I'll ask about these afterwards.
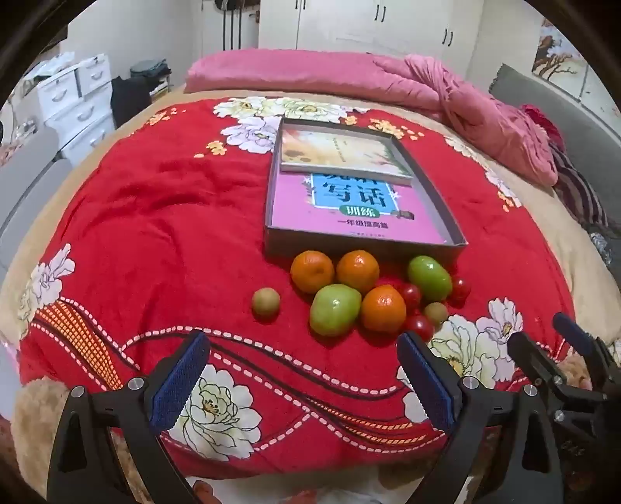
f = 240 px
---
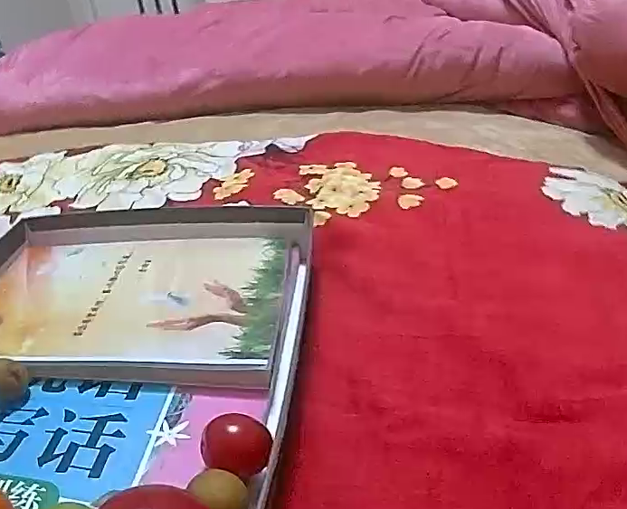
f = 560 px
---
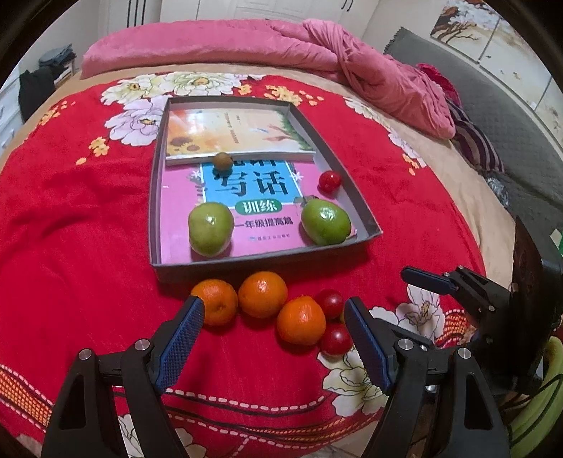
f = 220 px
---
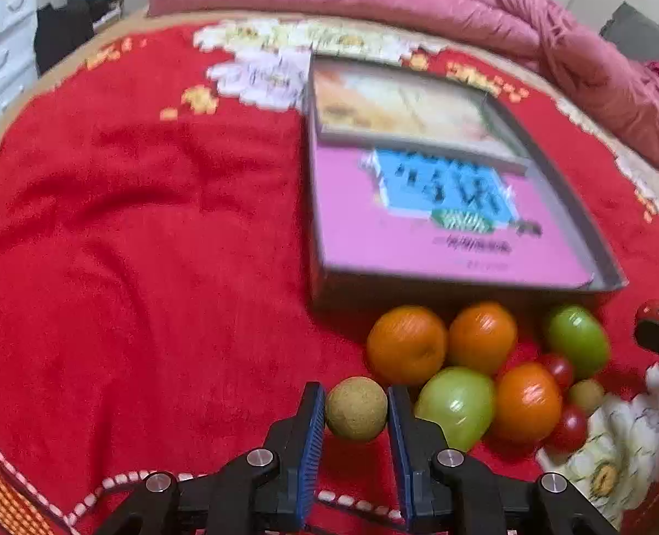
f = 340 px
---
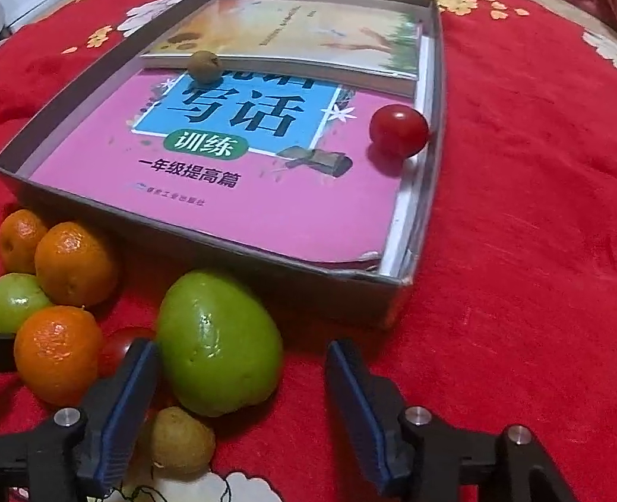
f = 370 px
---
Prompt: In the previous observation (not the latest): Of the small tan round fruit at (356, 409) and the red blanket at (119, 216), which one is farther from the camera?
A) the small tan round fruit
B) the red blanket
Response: B

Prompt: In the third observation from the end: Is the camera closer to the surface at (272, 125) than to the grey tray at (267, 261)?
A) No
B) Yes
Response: A

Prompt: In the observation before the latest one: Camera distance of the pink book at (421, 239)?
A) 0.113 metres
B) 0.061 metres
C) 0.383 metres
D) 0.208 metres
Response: D

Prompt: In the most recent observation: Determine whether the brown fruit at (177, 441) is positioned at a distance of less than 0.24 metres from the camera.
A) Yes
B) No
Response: A

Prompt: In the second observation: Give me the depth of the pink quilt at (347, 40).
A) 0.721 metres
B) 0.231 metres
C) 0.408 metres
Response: A

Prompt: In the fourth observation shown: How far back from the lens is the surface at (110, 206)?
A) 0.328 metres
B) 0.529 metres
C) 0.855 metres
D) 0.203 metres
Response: D

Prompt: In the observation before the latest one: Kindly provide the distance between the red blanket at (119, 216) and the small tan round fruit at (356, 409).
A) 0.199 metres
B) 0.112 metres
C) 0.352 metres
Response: A

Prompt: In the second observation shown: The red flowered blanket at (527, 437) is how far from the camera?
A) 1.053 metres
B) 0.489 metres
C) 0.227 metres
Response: C

